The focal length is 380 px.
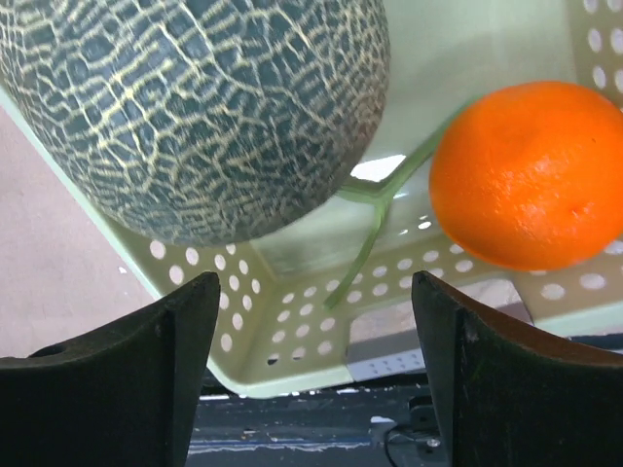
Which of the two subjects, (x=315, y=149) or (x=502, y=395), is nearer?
(x=502, y=395)

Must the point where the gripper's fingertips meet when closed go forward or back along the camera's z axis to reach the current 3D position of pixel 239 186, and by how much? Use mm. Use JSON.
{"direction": "back", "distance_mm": 50}

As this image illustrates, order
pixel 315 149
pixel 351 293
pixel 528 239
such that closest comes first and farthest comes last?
pixel 315 149 → pixel 528 239 → pixel 351 293

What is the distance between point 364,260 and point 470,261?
0.06 m

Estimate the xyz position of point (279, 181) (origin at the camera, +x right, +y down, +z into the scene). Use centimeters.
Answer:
(-1.0, -1.5, 10.3)

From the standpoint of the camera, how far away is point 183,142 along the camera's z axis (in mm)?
87

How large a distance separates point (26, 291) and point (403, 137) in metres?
0.31

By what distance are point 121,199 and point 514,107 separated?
135 mm

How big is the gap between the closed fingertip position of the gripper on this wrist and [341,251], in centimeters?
8.8

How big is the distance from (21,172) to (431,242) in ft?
0.86

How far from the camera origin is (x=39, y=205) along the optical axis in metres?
0.26

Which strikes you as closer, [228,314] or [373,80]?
[373,80]

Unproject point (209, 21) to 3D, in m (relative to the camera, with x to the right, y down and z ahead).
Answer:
(-0.022, -0.045, 0.078)

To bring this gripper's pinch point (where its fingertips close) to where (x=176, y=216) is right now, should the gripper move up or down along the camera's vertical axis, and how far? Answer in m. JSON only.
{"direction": "up", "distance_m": 0.022}

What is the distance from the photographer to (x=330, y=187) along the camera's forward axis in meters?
0.12

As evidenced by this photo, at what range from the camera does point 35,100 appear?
0.09m

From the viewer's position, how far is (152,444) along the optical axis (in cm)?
8.9

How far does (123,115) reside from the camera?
83 mm

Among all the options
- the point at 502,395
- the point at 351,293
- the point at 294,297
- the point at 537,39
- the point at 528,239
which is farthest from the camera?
the point at 294,297

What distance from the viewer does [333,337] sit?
0.623 ft

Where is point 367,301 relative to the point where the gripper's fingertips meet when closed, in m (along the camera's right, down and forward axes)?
(0.027, 0.017, 0.051)

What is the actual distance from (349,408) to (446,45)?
0.871 ft

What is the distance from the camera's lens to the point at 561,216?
0.437 ft

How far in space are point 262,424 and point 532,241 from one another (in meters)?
0.28

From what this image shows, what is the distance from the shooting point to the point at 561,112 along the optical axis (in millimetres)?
130

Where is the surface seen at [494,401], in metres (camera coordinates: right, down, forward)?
(0.038, 0.035, 0.081)
